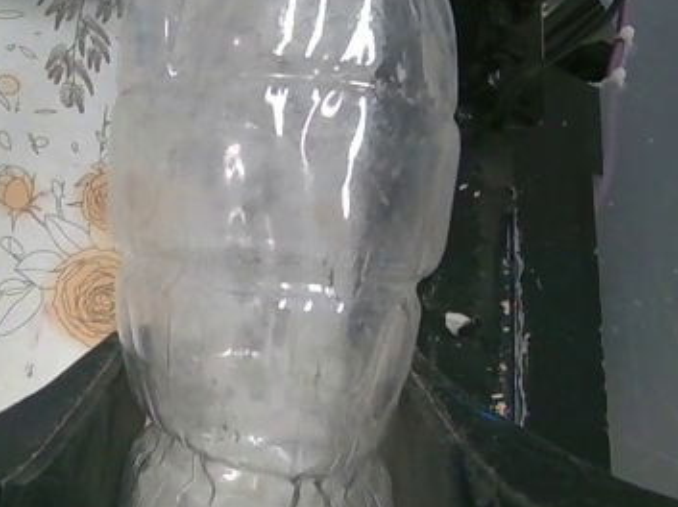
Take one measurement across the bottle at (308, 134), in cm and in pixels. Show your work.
Real span ≈ 4.8 cm
Opposite edges: (112, 134), (456, 134)
Apparent span = 456 - 112 = 344 px
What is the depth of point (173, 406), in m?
0.097
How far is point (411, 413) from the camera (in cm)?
10.6
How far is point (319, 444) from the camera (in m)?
0.096
